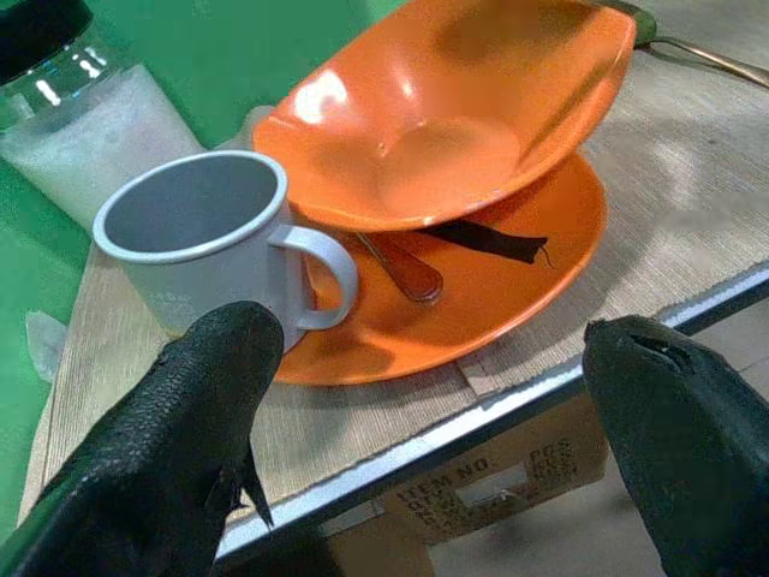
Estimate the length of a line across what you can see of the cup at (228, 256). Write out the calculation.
Physical span ≈ 10.4 cm
Opposite edges: (158, 166), (295, 342)
Span in the image = √((295 − 158)² + (342 − 166)²) = 223 px
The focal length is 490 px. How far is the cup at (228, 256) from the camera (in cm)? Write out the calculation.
Distance = focal length × physical span ÷ span in the image = 490 × 10.4 ÷ 223 = 22.9 cm
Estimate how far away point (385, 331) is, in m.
0.237
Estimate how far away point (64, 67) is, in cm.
27.9
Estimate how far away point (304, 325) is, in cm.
22.3
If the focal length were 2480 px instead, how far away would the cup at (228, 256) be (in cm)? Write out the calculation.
Distance = focal length × physical span ÷ span in the image = 2480 × 10.4 ÷ 223 = 115.7 cm
